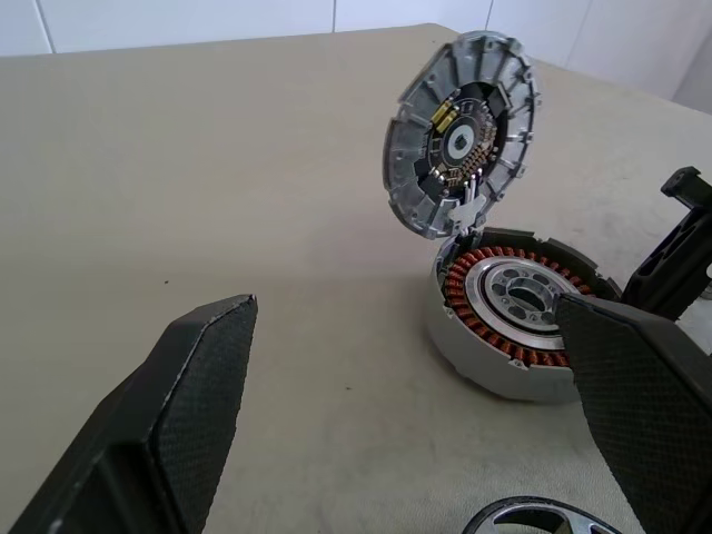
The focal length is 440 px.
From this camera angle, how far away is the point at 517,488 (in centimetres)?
16.4

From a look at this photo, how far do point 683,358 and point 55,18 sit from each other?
0.66 meters

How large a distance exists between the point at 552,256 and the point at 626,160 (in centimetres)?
24.7

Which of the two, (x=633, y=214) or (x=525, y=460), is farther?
(x=633, y=214)

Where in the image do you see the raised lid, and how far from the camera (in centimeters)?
(463,132), 18.4 centimeters

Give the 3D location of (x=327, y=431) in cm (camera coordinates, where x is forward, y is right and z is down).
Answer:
(17.4, -1.2, 6.4)

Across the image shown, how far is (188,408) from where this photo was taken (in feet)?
0.22

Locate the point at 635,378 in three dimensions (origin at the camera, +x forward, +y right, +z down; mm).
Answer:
(73, 47, 18)

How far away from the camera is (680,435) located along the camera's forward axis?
63 mm

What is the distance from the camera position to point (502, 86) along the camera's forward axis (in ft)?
0.57

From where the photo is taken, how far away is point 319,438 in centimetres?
17.1

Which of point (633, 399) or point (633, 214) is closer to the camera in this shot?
point (633, 399)

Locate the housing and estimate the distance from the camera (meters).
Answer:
(513, 324), 0.195 meters

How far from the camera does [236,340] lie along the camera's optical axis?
0.09 m

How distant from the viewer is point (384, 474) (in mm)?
164

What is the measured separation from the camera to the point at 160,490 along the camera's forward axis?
0.197 feet

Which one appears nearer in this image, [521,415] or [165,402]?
[165,402]

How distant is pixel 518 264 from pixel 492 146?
6.2 centimetres

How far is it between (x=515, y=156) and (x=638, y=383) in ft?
0.50
